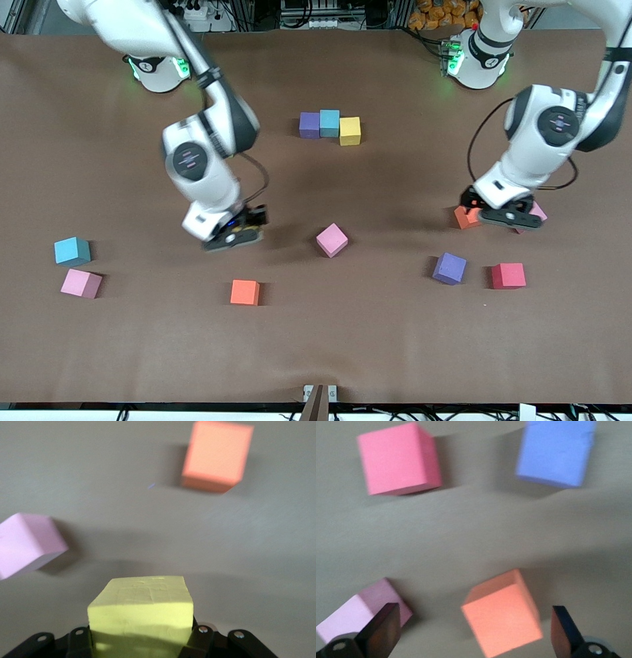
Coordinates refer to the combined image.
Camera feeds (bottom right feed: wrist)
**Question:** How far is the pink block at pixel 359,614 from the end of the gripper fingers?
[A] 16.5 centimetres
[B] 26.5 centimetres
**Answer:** A

